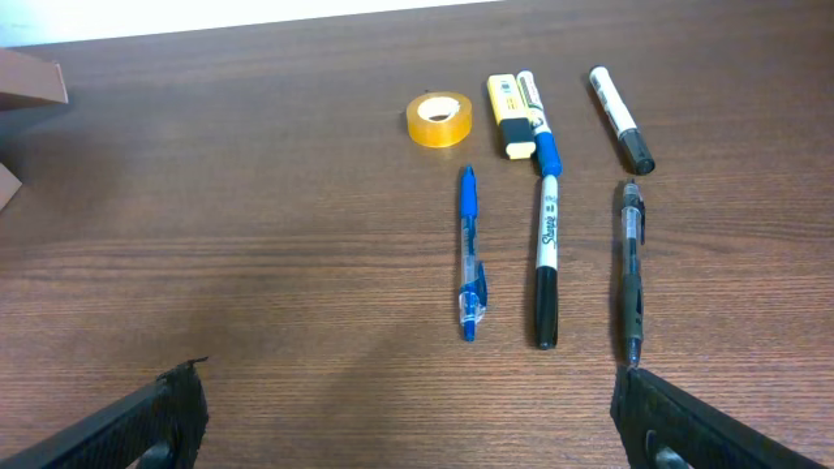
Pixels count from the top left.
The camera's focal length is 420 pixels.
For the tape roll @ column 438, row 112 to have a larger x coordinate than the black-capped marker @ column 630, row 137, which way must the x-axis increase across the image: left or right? left
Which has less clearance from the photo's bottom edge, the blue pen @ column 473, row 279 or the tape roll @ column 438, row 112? the blue pen
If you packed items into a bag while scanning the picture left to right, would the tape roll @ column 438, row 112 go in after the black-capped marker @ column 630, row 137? no
